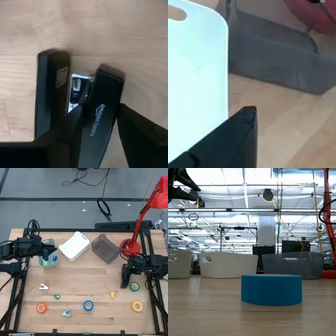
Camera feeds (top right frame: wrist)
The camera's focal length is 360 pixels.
Question: Judging from the image, how far is the point at (286, 158) from the point at (271, 47)? Give it in cm.
Answer: About 13 cm apart.

Question: I want the one farther from the camera, the point at (326, 97) or the point at (286, 158).
Answer: Probably the point at (326, 97).

Question: At what distance from the camera does the point at (234, 150) appear? Give it in cm.
Answer: It's about 8 cm away.

Question: From this vantage point, how far off is the point at (210, 92)? Give it in cm.
Answer: 34 cm.

Question: How far away from the viewer does the point at (271, 47) sit? Give it in cm.
Answer: It's roughly 42 cm from the lens.

